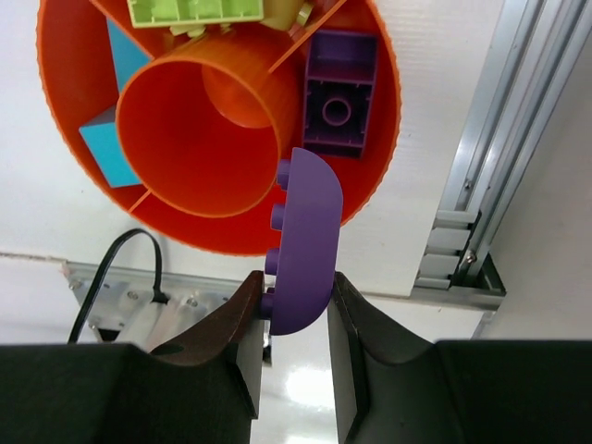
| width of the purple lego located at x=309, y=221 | 2 cm |
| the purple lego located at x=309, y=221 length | 6 cm |
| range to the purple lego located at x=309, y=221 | 12 cm |
